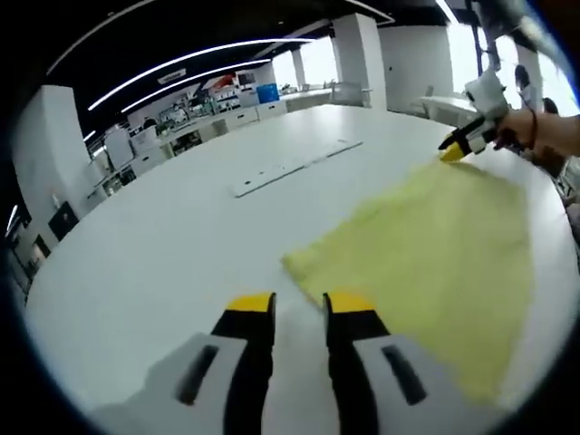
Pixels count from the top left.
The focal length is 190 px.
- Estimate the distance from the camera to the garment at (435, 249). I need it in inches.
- 6 inches
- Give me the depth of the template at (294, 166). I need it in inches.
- 13 inches
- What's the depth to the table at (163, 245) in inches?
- 9 inches
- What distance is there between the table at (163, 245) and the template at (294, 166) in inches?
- 10 inches
